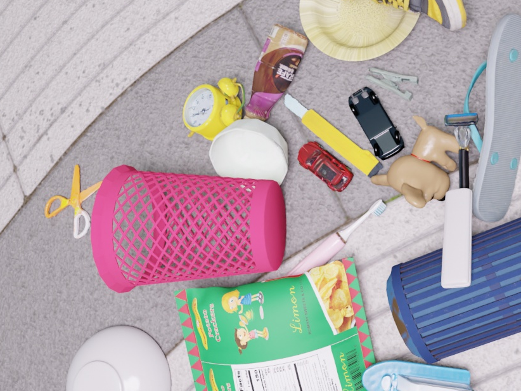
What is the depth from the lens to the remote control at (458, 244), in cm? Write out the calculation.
Edge pixels: (456, 189), (456, 288)
Actual span across the view ≈ 11.8 cm
Span in the image = 288 − 189 = 99 px
Focal length ≈ 580 px
Depth = focal length × actual span / span in the image = 580 × 11.8 / 99 = 69.1 cm
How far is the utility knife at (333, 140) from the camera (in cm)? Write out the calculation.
Edge pixels: (283, 98), (379, 170)
Actual span across the view ≈ 17.7 cm
Span in the image = √((379 − 283)² + (170 − 98)²) = 120 px
Depth = focal length × actual span / span in the image = 580 × 17.7 / 120 = 85.5 cm
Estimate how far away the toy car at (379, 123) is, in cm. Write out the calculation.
Edge pixels: (358, 89), (393, 156)
Actual span across the view ≈ 10.7 cm
Span in the image = √((393 − 358)² + (156 − 89)²) = 76 px
Depth = focal length × actual span / span in the image = 580 × 10.7 / 76 = 81.7 cm
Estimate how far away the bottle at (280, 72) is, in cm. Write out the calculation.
Edge pixels: (291, 29), (255, 118)
Actual span across the view ≈ 14.6 cm
Span in the image = √((291 − 255)² + (118 − 29)²) = 96 px
Depth = focal length × actual span / span in the image = 580 × 14.6 / 96 = 88.2 cm
